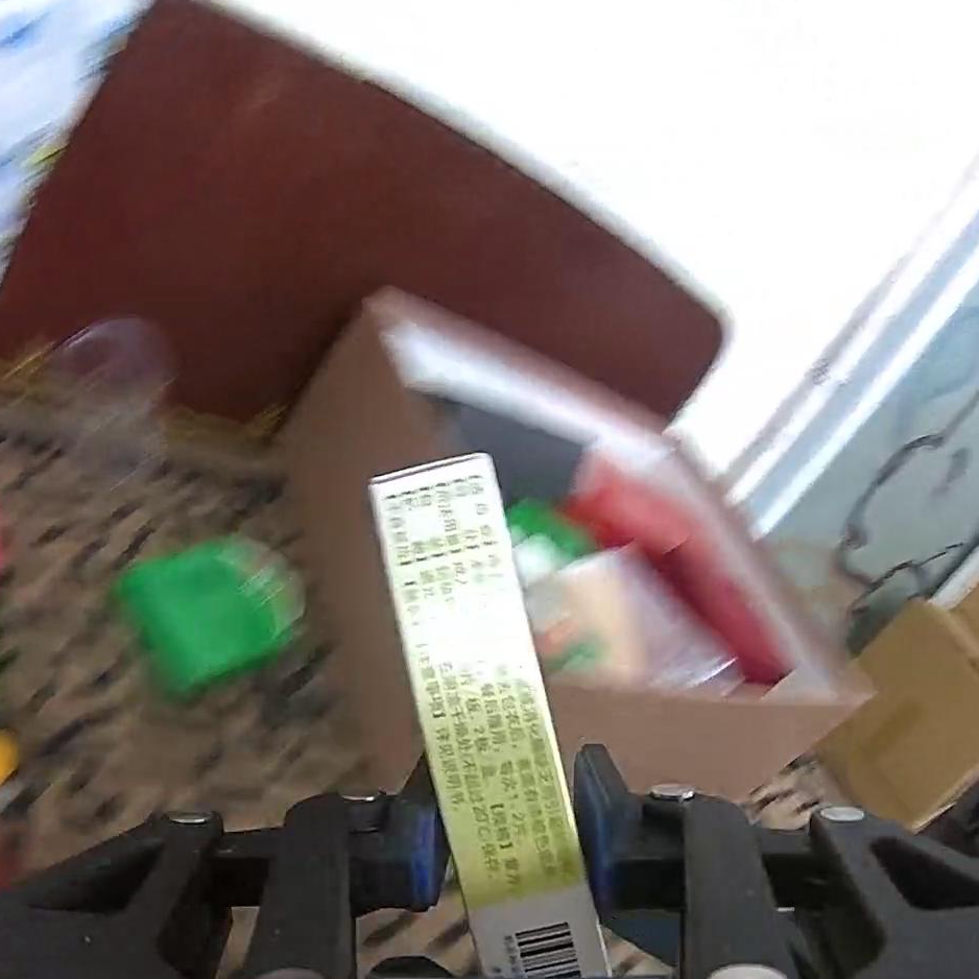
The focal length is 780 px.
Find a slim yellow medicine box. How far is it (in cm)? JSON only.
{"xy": [491, 691], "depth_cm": 11.3}
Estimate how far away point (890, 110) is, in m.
0.548
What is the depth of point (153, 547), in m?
0.352
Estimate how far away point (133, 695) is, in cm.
29.0
